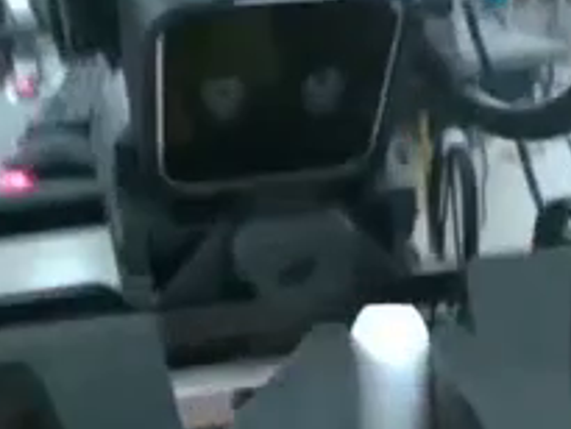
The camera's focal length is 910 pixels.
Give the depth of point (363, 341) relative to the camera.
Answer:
about 10.0 cm
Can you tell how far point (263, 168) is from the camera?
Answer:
about 17.3 cm
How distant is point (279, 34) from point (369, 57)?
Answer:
about 1.7 cm
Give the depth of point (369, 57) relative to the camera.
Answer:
about 16.2 cm
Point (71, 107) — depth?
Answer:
about 107.0 cm
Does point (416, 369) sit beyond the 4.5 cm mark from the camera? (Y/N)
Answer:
Y
